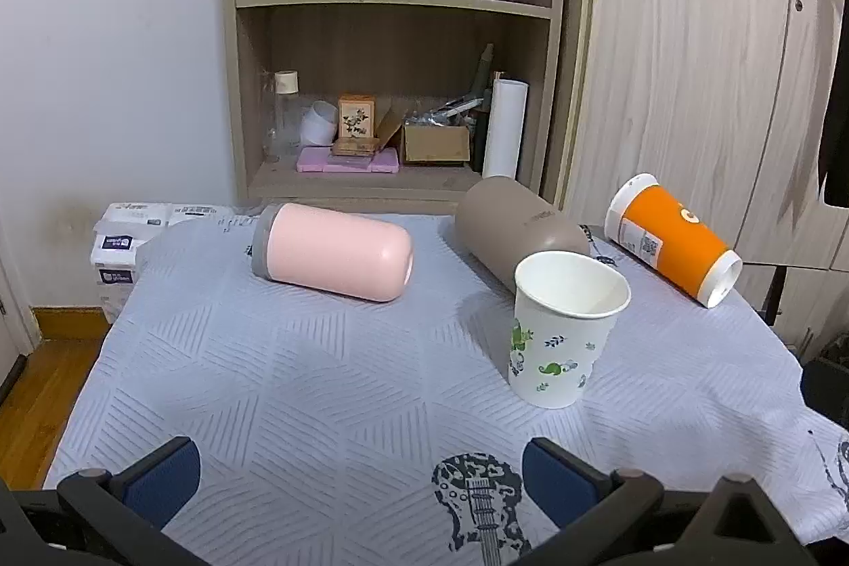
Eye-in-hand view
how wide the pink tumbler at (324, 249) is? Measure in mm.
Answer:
60 mm
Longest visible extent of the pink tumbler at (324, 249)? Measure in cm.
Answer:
11.9 cm
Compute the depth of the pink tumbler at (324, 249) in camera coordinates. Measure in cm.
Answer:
36.7 cm
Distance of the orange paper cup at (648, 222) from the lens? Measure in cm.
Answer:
42.1 cm
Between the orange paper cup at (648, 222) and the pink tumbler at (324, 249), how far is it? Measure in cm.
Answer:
31.2 cm
